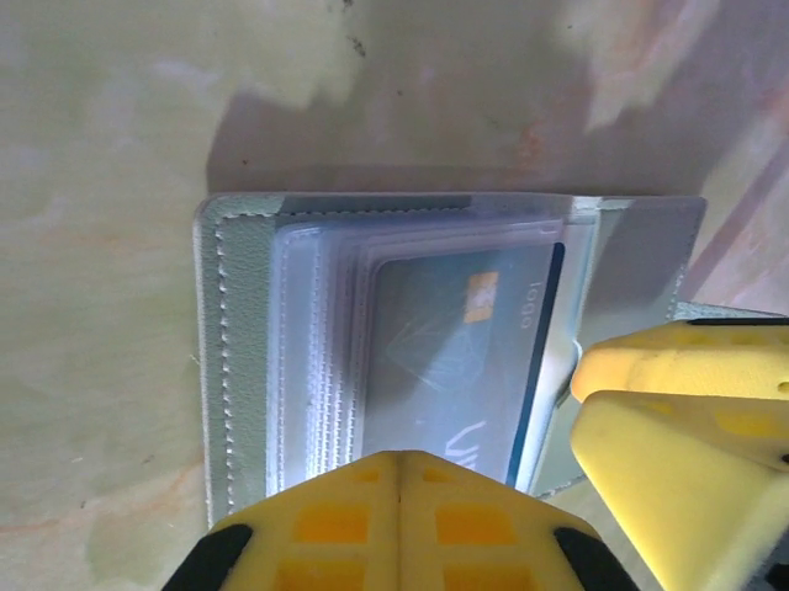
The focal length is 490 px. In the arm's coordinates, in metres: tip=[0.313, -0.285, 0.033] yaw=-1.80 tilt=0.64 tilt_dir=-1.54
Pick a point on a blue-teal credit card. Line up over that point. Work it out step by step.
Blue-teal credit card: at (456, 345)
Where the gripper would land: (375, 424)
Error right in the picture ~ 0.023 m
Error up in the picture ~ 0.012 m
Picture right, in the arm's axes = (cos(yaw), sin(yaw)) = (cos(-1.80), sin(-1.80)) = (-0.227, -0.974)
Picture up, in the arm's axes = (-sin(yaw), cos(yaw)) = (0.974, -0.227)
Move = error right * picture right + error up * picture up = 0.023 * (-0.227, -0.974) + 0.012 * (0.974, -0.227) = (0.006, -0.025) m
Goal = tip + move = (0.313, -0.285) + (0.006, -0.025) = (0.319, -0.310) m
Distance to move = sqrt(0.006**2 + (-0.025)**2) = 0.026 m
Lined up to begin with (within 0.02 m)? 0.026 >= 0.02, so no
